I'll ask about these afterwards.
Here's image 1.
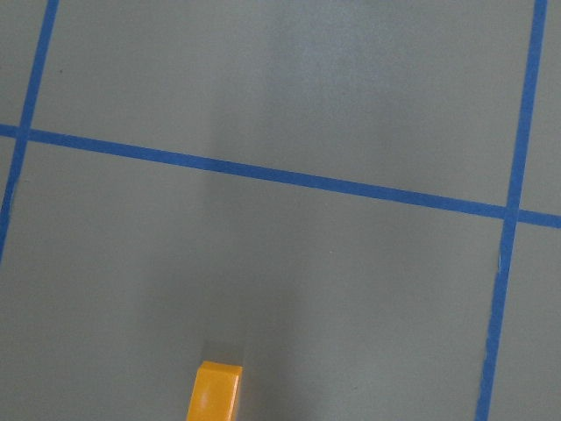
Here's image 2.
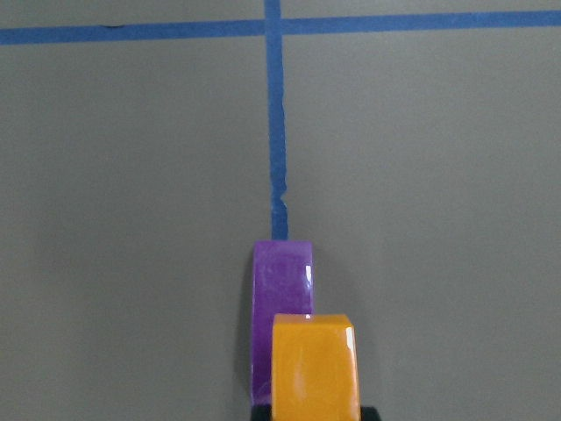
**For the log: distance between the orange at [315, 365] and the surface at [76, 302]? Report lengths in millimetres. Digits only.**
154

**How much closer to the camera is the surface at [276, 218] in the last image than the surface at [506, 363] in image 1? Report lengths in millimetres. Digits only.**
72

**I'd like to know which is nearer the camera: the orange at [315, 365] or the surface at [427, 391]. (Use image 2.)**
orange at [315, 365]

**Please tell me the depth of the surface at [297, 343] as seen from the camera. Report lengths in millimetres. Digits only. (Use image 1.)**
317

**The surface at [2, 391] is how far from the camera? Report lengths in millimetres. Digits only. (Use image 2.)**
230

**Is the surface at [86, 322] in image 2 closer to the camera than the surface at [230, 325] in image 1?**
Yes.

